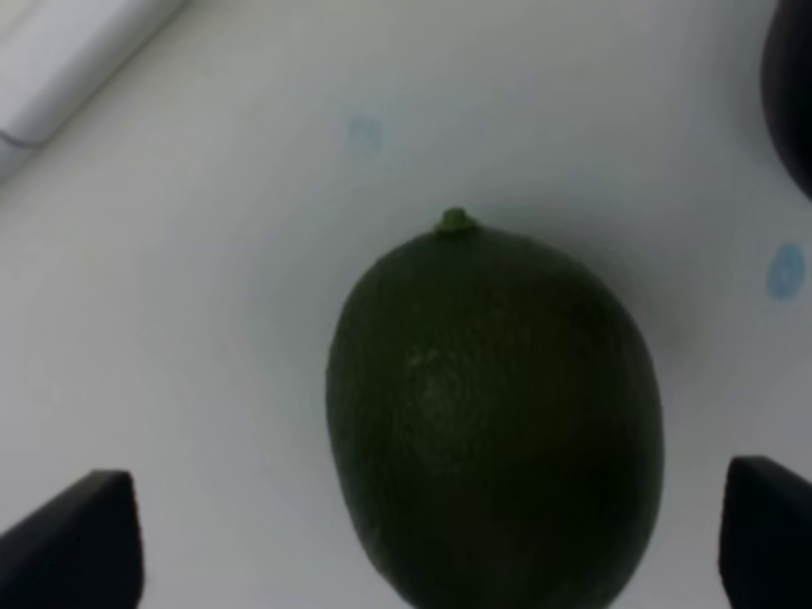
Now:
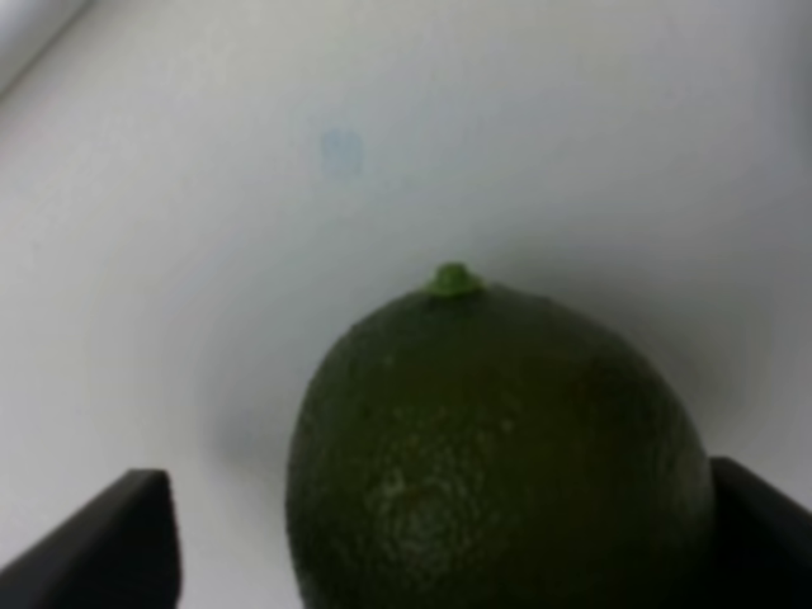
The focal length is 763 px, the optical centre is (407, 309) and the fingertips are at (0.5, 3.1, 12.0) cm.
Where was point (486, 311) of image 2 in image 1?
[482, 240]
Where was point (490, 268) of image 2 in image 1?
[484, 216]
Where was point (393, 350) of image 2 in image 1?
[412, 270]
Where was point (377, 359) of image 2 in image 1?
[400, 278]
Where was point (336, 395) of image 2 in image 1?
[368, 305]
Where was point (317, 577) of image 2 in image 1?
[353, 442]
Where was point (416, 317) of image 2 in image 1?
[428, 246]
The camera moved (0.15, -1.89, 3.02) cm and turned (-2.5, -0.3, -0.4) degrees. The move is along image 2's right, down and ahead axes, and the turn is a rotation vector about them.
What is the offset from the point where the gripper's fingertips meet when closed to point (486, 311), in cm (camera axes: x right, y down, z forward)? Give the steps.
In image 1: (482, 240)
Lens distortion: small
With the camera's turn undone = (482, 240) rotated by (2.5, 0.3, 0.4) degrees = (487, 207)
Parallax in y = 207 − 311 = -104 px
Pixels from centre = 207 − 309 = -102 px
Depth = (focal length × move down − pixels from centre × move ahead) ÷ parallax = (763 × (-1.89) − (-102) × 3.02) ÷ (-104) = (-1442.07 − (-308.04)) ÷ (-104) = -1134.03 ÷ (-104) = 10.9 cm
Right of the camera = (x − centre x) × depth ÷ focal length = (486 − 407) × 10.9 ÷ 763 = 1.1 cm
Down from the camera = (y − centre y) × depth ÷ focal length = (311 − 309) × 10.9 ÷ 763 = 0.0 cm
From the fingertips = (right, down, depth) − fingertips = (1.1, 0.0, 10.9) − (0.5, 3.1, 12.0) = (0.6, -3.1, -1.1) cm
Would the fingertips close on that exact spot? no
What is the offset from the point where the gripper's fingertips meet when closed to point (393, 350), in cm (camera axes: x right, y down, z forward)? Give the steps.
In image 1: (412, 270)
Lens distortion: small
With the camera's turn undone = (412, 270) rotated by (2.5, 0.3, 0.4) degrees = (416, 237)
Parallax in y = 237 − 350 = -113 px
Pixels from centre = 237 − 309 = -72 px
Depth = (focal length × move down − pixels from centre × move ahead) ÷ parallax = (763 × (-1.89) − (-72) × 3.02) ÷ (-113) = (-1442.07 − (-217.44)) ÷ (-113) = -1224.63 ÷ (-113) = 10.8 cm
Right of the camera = (x − centre x) × depth ÷ focal length = (393 − 407) × 10.8 ÷ 763 = -0.2 cm
Down from the camera = (y − centre y) × depth ÷ focal length = (350 − 309) × 10.8 ÷ 763 = 0.6 cm
From the fingertips = (right, down, depth) − fingertips = (-0.2, 0.6, 10.8) − (0.5, 3.1, 12.0) = (-0.7, -2.5, -1.2) cm
Would the fingertips close on that exact spot? no
